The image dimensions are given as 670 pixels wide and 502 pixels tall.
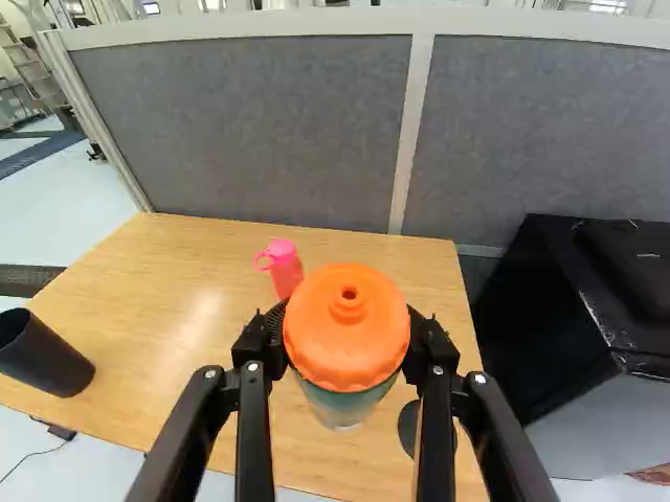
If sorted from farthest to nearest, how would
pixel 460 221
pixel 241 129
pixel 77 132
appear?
pixel 77 132 → pixel 460 221 → pixel 241 129

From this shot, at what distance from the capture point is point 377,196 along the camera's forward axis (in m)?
0.722

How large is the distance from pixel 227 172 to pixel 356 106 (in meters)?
0.422

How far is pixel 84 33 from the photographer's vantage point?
21.29 inches

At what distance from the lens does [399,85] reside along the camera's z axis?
53.4 centimetres

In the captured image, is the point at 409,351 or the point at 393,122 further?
the point at 393,122

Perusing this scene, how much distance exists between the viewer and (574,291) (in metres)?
0.476

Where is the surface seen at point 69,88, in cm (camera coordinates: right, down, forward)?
(-70.1, -44.4, 60.2)

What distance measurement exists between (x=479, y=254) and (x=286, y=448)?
0.745 m

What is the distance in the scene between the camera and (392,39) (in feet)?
1.584

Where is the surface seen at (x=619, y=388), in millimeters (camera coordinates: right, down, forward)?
(467, 216, 404)

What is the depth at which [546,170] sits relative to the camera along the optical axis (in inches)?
23.74

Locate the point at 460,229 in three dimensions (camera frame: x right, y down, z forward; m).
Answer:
(0.353, -0.097, 0.754)

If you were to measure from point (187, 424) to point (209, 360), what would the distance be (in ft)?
1.516

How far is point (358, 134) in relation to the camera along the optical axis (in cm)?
61.6

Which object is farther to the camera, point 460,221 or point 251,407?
point 460,221

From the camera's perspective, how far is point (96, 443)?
37.32 inches

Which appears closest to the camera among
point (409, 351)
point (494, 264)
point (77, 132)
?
point (409, 351)

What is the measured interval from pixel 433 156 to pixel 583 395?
1.903ft

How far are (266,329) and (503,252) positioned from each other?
0.848 m

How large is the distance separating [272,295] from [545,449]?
83.5cm

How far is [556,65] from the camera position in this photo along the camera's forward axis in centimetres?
46.7

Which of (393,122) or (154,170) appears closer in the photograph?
(393,122)
